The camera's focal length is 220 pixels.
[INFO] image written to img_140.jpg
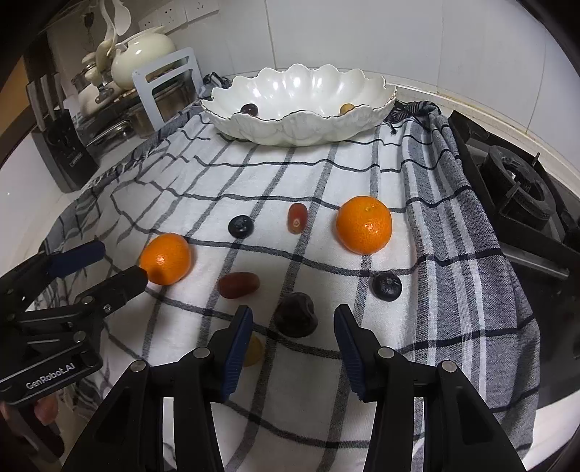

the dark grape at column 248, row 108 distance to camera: 0.302 m
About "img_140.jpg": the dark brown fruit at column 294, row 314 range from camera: 0.133 m
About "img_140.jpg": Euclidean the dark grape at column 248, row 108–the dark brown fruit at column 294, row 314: 0.323 m
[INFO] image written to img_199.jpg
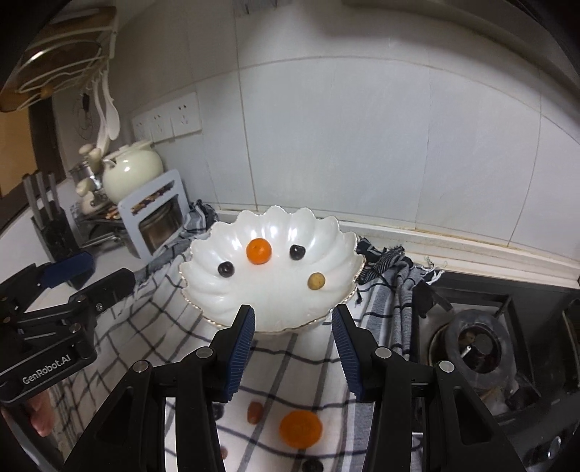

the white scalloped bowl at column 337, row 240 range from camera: 0.384 m
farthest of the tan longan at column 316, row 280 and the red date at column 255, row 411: the tan longan
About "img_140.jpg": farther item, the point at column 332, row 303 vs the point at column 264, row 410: the point at column 332, row 303
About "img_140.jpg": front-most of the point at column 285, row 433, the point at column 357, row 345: the point at column 357, row 345
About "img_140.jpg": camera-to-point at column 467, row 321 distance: 0.118 m
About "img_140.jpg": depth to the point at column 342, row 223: 0.161 m
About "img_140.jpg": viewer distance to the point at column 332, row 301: 0.154 m
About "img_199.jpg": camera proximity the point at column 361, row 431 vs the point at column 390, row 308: the point at column 361, row 431
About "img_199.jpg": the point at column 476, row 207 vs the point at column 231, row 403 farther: the point at column 476, row 207
